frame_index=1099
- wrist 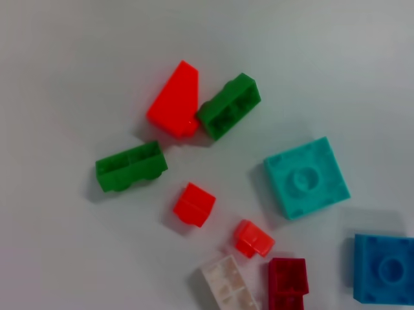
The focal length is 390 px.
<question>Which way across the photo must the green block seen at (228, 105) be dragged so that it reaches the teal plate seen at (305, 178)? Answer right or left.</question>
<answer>Right</answer>
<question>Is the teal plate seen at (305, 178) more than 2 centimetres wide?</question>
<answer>Yes</answer>
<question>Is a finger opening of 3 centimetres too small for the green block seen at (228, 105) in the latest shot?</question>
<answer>No</answer>
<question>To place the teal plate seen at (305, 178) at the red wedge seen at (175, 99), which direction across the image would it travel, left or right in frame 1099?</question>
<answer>Left</answer>
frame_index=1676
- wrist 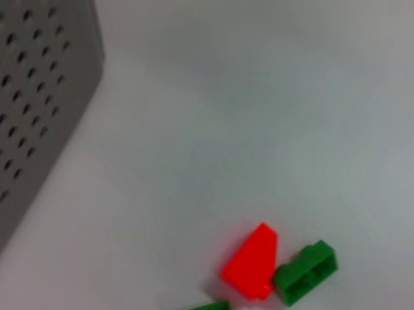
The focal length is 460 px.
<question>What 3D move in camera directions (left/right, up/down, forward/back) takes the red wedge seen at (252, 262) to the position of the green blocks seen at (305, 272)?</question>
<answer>Right 2.4 centimetres; down 0.4 centimetres; back 0.0 centimetres</answer>
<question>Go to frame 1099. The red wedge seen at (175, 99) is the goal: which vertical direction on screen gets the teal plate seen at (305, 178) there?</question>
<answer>Up</answer>
